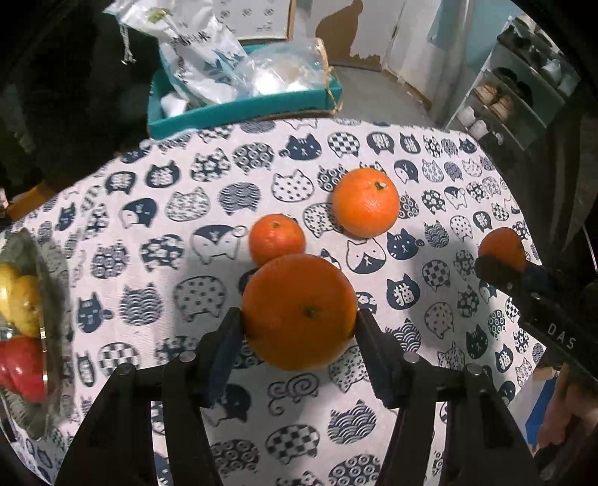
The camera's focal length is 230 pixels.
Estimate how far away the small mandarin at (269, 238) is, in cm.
16.8
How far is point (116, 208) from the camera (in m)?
0.169
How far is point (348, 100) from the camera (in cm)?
97.5
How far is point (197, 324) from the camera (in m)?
0.159
